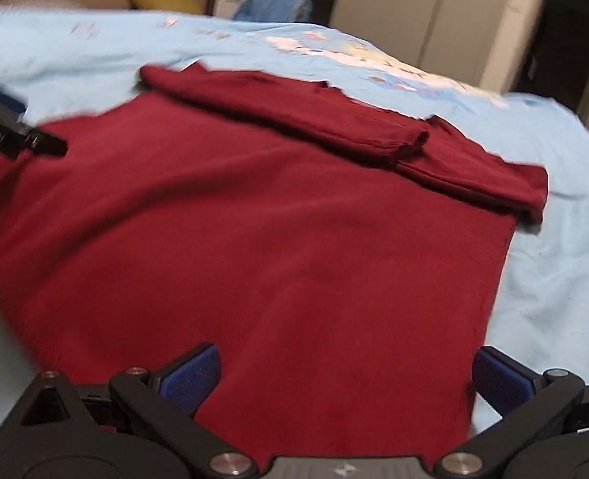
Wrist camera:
Along the camera's viewing axis, the spot at 514,34 is 88.8 inches out.
The range from the camera to the spot at 562,143 is 26.4 inches.
The spot at 518,97 sits 58.0 inches from the camera.
Measured from the camera, the spot at 546,226 is 12.1 inches away.
Along the camera's viewing axis, the spot at 406,234 is 9.2 inches out.
Between the spot at 221,136 and the spot at 458,249, the one closer to the camera is the spot at 458,249.
The real-world distance between the spot at 406,234 and the spot at 514,34 is approximately 115.1 inches.
